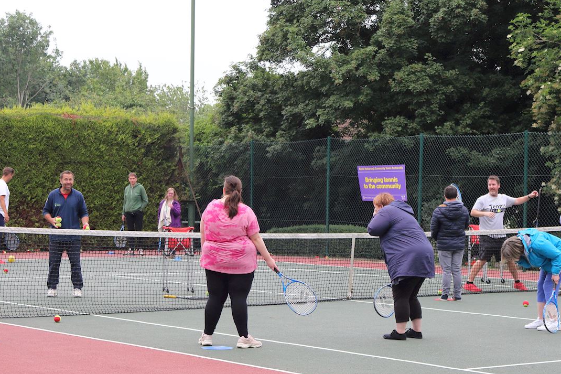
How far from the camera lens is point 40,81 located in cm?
7446

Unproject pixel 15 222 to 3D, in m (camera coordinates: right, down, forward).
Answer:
(-6.45, 0.86, 22.45)

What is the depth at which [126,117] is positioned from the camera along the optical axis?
80.1 ft

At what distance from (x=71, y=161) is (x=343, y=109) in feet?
23.1

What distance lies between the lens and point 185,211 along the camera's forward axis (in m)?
25.2

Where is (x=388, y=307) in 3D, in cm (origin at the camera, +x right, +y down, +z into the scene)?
(132, 147, 1139)

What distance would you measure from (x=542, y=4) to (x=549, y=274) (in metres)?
13.7

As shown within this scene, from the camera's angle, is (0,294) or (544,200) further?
(544,200)

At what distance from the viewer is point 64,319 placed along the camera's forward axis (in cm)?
1105

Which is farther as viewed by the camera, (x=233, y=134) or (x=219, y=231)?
(x=233, y=134)

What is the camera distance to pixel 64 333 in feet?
32.4

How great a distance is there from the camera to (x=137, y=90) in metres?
63.7

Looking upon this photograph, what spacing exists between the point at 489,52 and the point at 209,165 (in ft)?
26.6

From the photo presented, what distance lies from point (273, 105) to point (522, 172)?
28.2 ft

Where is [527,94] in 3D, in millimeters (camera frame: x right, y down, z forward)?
(5531, -2083, 20803)

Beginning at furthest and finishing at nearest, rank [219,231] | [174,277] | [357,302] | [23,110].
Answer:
[23,110], [174,277], [357,302], [219,231]

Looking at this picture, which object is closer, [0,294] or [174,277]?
[0,294]

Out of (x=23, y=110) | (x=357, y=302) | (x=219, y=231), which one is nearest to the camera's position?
(x=219, y=231)

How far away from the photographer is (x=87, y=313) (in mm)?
11600

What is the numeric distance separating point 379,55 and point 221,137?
21.8 ft

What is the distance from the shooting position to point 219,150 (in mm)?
24704

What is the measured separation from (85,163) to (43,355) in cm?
1555

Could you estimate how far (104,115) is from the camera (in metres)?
24.3
